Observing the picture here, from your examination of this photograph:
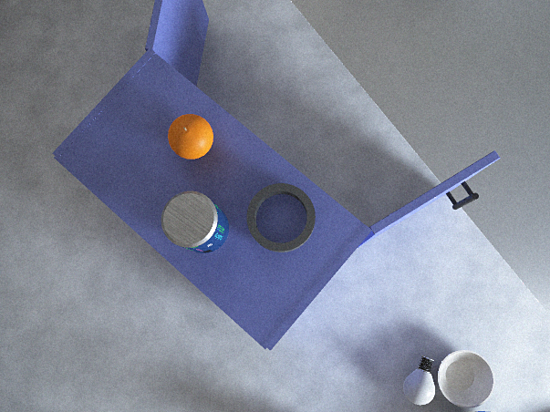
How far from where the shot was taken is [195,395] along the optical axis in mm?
978

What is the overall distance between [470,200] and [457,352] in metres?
0.299

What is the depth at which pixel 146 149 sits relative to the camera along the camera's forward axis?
767mm

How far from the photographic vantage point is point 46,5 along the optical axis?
1.141m

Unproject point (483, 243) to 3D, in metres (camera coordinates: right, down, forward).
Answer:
(0.419, 0.076, 0.996)

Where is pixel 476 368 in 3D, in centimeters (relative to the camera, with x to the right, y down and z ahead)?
(38.5, 31.1, 94.9)

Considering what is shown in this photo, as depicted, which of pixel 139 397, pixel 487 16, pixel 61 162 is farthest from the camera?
pixel 487 16

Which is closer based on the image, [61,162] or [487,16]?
[61,162]

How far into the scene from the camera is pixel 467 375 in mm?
953

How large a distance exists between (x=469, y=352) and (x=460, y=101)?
1102 millimetres

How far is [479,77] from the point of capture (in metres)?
1.780

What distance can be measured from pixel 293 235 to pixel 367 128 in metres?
0.414

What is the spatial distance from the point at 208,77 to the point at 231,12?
0.533 feet

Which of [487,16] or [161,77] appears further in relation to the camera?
[487,16]

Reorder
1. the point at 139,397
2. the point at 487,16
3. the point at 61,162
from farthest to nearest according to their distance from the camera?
the point at 487,16, the point at 139,397, the point at 61,162

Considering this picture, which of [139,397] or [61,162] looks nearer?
[61,162]

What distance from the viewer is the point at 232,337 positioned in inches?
39.07

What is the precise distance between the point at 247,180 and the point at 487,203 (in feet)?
4.023

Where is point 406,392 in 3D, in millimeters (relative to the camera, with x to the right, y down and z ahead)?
(244, 346, 920)

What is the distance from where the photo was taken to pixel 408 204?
73.1 centimetres

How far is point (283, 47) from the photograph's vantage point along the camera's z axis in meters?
1.090

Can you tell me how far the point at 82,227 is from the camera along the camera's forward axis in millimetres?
1047

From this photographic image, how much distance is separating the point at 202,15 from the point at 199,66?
10.4 centimetres
